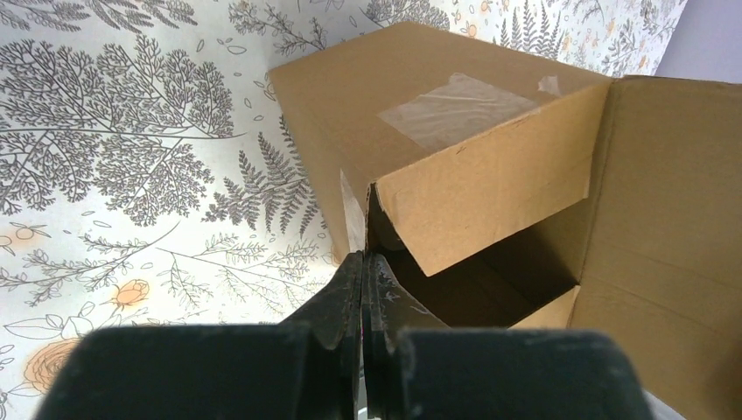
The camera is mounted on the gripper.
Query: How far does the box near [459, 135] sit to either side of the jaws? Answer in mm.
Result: That's 34 mm to the right.
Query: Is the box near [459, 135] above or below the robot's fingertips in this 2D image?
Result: In the 2D image, the box near [459, 135] is above the robot's fingertips.
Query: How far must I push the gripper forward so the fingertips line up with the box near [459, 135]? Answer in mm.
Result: I'd say 28 mm.
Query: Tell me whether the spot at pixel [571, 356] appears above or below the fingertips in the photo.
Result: In the photo, the spot at pixel [571, 356] is below the fingertips.
